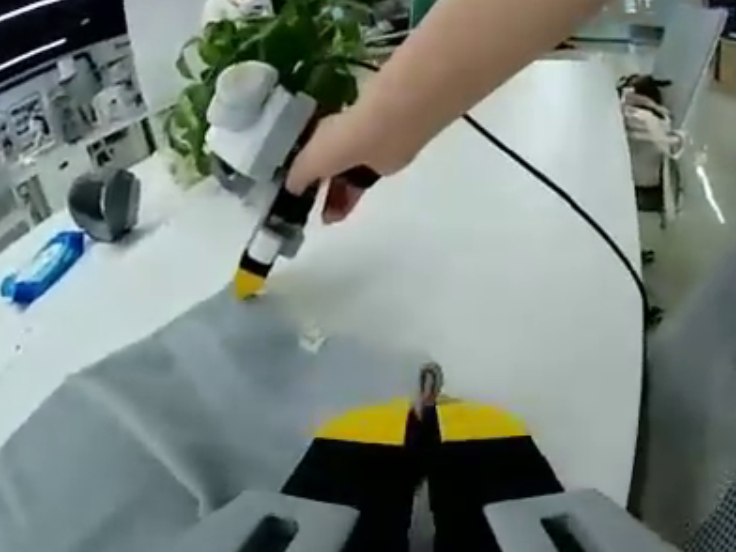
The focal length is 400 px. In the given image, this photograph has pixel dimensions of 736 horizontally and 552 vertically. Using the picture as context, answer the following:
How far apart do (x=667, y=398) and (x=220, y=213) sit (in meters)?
0.56

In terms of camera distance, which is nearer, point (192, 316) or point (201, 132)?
point (192, 316)

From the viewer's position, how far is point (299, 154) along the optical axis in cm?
26.8

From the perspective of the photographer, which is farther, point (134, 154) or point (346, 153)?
point (134, 154)

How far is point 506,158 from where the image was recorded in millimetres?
516

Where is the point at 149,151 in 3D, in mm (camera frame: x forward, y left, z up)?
(3369, 2213, 1111)

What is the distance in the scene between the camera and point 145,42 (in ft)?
9.04

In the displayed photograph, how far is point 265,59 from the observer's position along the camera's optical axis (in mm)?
504

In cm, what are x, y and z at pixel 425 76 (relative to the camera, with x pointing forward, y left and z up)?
(19.8, -2.9, 10.9)

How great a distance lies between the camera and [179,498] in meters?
0.20

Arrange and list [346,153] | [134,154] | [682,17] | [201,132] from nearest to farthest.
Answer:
[346,153] < [201,132] < [682,17] < [134,154]

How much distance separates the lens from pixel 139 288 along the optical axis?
419mm

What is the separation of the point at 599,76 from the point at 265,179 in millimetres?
1155

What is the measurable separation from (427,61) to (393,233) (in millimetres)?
230

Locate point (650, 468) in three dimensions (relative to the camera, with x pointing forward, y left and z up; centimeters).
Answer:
(16.0, -14.6, -11.5)

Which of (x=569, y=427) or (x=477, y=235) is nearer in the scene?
(x=569, y=427)

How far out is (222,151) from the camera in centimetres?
27.2

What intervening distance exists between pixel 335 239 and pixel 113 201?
0.37m

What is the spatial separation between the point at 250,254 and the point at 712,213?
7.423ft

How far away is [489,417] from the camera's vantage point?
0.316ft

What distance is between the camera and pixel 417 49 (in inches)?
7.63

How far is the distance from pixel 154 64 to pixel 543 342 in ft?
12.36

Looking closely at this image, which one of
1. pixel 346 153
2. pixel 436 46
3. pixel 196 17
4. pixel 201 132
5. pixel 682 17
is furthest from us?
pixel 196 17
